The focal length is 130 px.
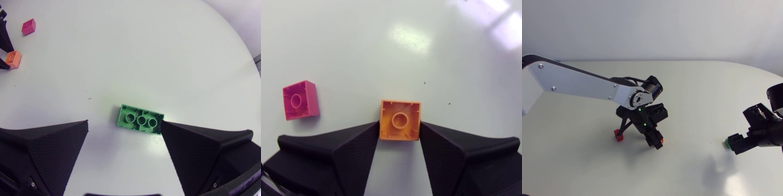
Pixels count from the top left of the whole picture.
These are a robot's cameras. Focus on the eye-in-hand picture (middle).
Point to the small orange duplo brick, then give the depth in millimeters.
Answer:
(399,118), 95 millimeters

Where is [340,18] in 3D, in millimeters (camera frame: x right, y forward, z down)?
(-62, 131, -93)

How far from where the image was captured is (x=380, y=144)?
0.401 ft

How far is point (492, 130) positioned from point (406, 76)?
0.430 ft

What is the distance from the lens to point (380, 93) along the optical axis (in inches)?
4.98

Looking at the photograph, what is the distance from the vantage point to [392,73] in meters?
0.129

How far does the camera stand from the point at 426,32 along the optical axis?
0.136 meters

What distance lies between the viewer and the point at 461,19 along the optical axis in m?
0.142

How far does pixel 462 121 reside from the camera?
0.130 metres

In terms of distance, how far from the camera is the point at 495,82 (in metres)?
0.137

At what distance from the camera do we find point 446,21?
0.139 m

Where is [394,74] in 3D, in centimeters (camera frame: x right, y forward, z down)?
(0.3, 12.9, -2.3)

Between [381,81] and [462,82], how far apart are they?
8.9 cm

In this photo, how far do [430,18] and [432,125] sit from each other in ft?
0.421

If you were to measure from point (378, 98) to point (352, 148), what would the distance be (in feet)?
0.245
